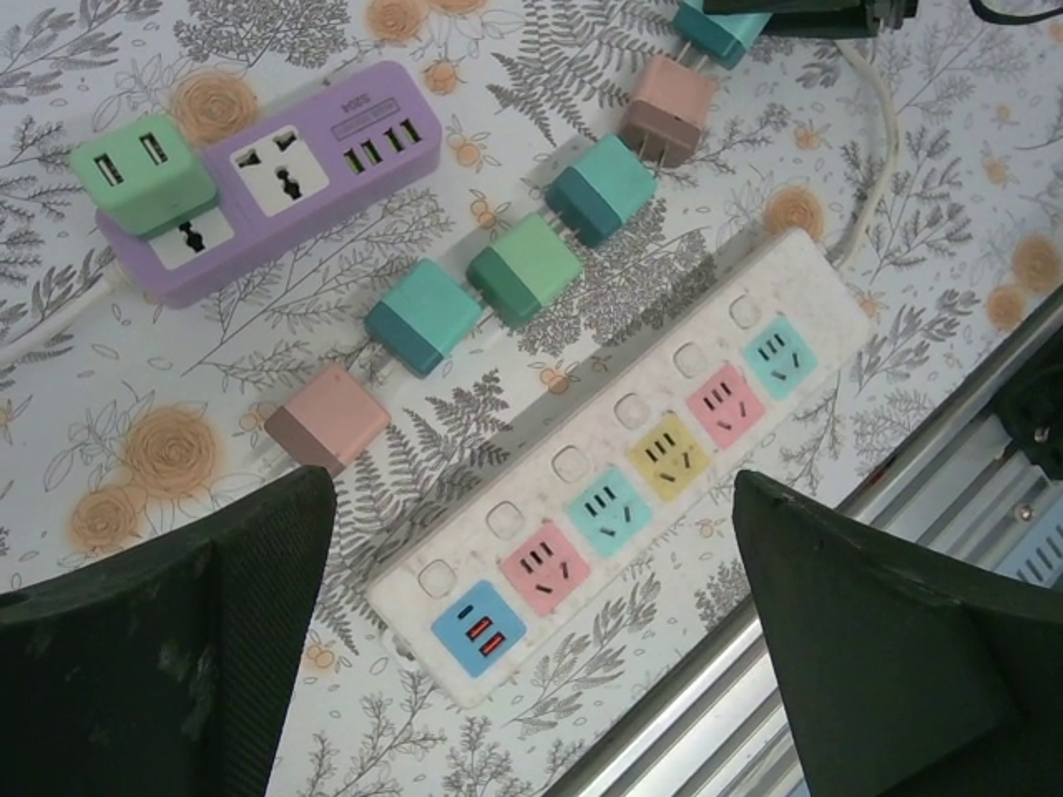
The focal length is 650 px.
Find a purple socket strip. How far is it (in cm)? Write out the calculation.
Pixel: (341, 103)
Edges: (126, 267), (426, 102)
Apparent size = sqrt((426 - 126)^2 + (267 - 102)^2) = 342 px
Actual size: about 15.7 cm
Depth = focal length * actual size / apparent size = 650 * 15.7 / 342 = 29.8 cm
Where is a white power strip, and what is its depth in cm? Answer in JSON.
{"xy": [806, 283], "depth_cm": 35.4}
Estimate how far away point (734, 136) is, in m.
0.385
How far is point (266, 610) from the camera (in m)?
0.112
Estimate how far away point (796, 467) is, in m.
0.380
